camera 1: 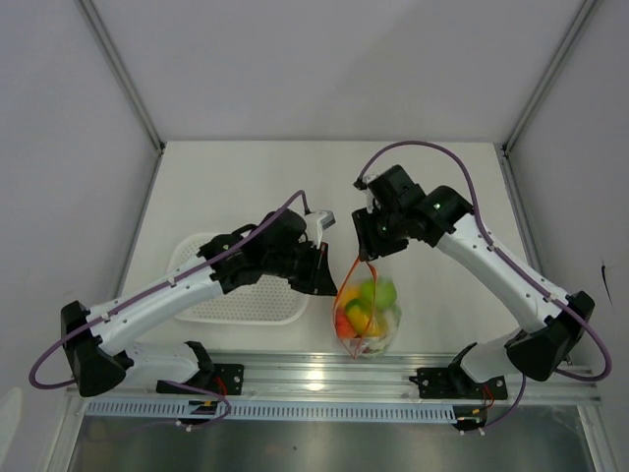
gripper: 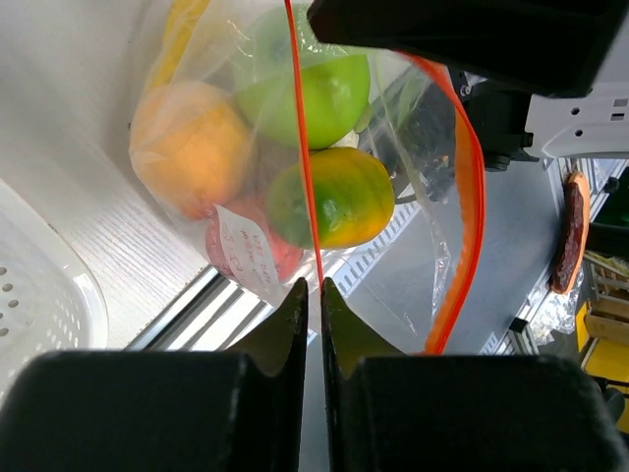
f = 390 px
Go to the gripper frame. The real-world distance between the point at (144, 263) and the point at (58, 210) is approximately 73 millimeters.
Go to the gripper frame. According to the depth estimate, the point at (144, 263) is 316 millimeters from the camera.
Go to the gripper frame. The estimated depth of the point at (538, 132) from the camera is 346 millimeters.
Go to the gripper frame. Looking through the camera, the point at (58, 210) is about 274 millimeters away.
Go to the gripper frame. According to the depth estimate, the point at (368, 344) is 84 millimeters from the camera.
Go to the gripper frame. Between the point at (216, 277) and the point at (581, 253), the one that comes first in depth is the point at (216, 277).
